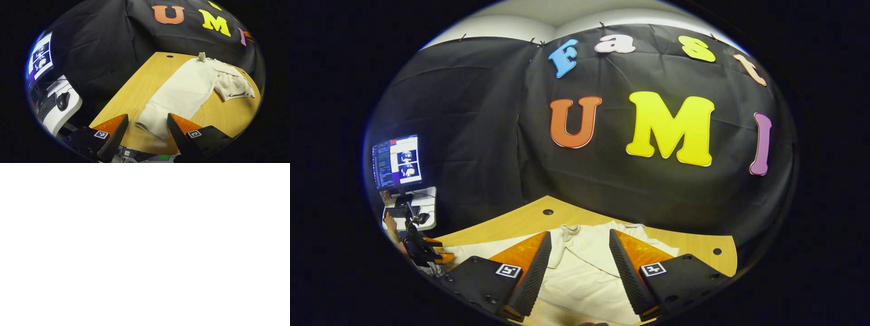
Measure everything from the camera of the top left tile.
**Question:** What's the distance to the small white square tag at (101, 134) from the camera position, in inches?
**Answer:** 2.3

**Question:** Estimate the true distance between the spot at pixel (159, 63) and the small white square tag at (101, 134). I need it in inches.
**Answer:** 16.5

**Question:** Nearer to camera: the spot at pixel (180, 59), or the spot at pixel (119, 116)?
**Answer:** spot at pixel (119, 116)

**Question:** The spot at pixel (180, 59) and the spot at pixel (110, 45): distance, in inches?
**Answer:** 22.2

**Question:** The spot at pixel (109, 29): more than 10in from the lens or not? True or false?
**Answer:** true

